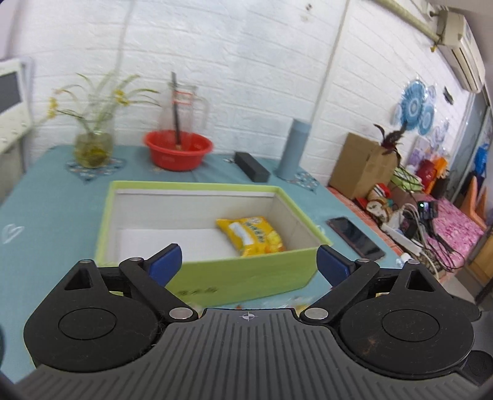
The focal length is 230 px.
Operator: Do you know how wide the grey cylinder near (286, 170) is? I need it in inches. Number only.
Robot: 2.2
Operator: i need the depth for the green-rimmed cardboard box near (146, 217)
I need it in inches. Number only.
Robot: 13.3
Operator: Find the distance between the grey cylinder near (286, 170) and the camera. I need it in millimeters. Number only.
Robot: 681
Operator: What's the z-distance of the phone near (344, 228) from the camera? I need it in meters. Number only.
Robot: 0.508
